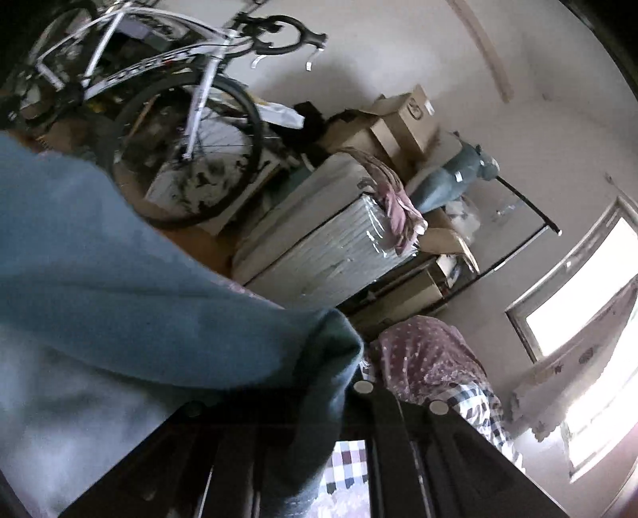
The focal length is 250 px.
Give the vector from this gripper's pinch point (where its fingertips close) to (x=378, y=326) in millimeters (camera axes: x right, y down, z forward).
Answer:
(261, 170, 854)

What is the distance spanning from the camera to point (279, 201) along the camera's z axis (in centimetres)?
96.4

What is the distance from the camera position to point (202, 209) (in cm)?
101.5

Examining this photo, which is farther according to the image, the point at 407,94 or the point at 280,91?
the point at 280,91

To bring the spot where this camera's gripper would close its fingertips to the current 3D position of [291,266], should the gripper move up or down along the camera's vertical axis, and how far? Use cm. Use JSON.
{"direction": "up", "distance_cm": 6.8}

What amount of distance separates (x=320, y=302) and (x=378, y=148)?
0.702 m

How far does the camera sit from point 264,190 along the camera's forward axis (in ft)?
3.642

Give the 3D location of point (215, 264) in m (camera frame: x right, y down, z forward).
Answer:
(-0.448, -0.054, 1.046)

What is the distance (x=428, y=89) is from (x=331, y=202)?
3.959 feet

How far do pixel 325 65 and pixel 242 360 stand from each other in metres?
1.424

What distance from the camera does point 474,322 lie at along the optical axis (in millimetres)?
971

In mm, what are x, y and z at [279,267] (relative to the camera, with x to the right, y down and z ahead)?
(-113, -29, 788)

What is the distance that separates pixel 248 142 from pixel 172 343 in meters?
0.992

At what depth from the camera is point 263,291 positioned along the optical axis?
876 mm

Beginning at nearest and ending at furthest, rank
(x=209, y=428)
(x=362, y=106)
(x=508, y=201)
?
1. (x=209, y=428)
2. (x=508, y=201)
3. (x=362, y=106)

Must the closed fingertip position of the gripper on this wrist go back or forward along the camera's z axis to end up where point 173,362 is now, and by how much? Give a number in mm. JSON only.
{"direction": "back", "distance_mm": 59}

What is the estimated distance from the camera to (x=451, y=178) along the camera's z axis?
2.867 feet

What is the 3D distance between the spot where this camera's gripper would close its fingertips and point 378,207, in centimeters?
61.3

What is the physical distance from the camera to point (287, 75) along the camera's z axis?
94.7 centimetres

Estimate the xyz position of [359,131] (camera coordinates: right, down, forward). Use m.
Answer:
(0.184, -0.600, 0.878)

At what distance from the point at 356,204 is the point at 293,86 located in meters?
0.894

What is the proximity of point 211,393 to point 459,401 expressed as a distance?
57.2 centimetres

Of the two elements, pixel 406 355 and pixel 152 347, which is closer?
pixel 152 347

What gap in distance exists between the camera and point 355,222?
2.256ft

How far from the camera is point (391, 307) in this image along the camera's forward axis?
969 millimetres

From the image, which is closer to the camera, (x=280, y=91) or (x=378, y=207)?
(x=378, y=207)

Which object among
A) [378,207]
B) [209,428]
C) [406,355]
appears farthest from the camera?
[378,207]
